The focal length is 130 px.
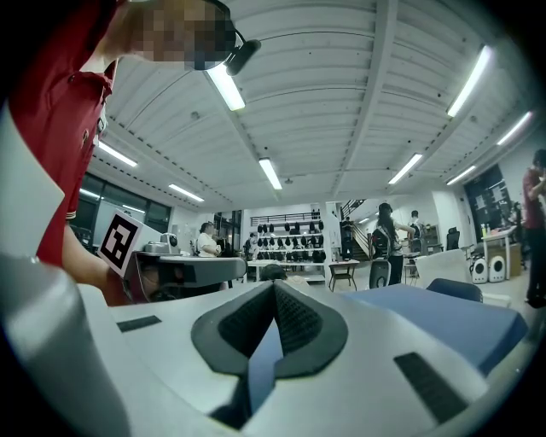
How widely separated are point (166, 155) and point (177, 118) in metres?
1.135

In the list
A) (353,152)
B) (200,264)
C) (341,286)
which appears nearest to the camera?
(200,264)

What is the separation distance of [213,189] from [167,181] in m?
1.478

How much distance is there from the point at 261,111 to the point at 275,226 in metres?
3.043

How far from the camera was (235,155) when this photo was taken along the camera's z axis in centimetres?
255.3

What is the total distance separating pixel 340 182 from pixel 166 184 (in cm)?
523.4

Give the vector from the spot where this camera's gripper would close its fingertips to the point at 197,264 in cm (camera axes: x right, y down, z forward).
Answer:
(-7.3, -0.3, 1.2)

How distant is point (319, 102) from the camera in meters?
1.442

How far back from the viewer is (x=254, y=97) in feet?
4.573

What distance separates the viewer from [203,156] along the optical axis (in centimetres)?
246.4

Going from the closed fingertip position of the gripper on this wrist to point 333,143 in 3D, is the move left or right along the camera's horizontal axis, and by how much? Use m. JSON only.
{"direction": "right", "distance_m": 1.195}

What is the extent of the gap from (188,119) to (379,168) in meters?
4.348

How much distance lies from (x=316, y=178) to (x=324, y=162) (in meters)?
0.702

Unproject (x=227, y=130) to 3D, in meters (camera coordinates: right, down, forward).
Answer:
(-0.808, -1.501, 1.908)

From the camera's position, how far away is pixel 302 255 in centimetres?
361.1

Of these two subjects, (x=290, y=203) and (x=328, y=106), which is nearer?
(x=328, y=106)

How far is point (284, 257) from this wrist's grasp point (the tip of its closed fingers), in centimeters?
384.1

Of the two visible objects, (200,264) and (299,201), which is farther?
(299,201)

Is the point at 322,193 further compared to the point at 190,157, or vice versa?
the point at 322,193

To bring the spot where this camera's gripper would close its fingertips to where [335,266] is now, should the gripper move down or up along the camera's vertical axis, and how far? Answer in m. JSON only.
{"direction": "down", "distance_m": 1.087}

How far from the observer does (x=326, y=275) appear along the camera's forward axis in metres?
3.330

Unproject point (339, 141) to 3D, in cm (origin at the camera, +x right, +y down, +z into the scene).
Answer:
(128.0, -147.1, 213.2)

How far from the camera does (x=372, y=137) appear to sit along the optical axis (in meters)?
1.893

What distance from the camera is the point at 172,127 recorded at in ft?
5.318

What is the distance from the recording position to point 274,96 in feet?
4.574

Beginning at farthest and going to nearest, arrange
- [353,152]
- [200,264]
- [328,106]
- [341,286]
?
[341,286], [353,152], [328,106], [200,264]

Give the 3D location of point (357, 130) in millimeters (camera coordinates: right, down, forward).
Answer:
(1436, -1487, 1727)
